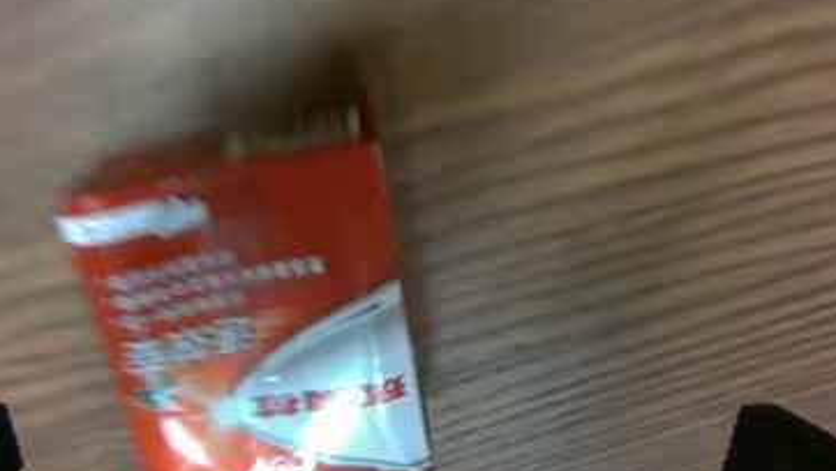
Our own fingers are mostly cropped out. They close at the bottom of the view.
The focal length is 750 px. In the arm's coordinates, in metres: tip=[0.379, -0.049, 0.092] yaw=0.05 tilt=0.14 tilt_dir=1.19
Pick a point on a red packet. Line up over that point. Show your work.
Red packet: pixel (225, 234)
Spot straight below the gripper: (342, 235)
Error right in the image ≈ -0.025 m
Error up in the image ≈ 0.000 m
Image right, in the arm's axes = (cos(yaw), sin(yaw)) = (cos(0.05), sin(0.05)) = (0.999, 0.050)
Image up, in the arm's axes = (-sin(yaw), cos(yaw)) = (-0.050, 0.999)
Move = error right * image right + error up * image up = -0.025 * (0.999, 0.050) + 0.000 * (-0.050, 0.999) = (-0.025, -0.001) m
Goal = tip + move = (0.379, -0.049) + (-0.025, -0.001) = (0.354, -0.050) m
Distance to move = sqrt((-0.025)^2 + (-0.001)^2) = 0.025 m
Already lined up (within 0.02 m)? 0.025 >= 0.02, so no
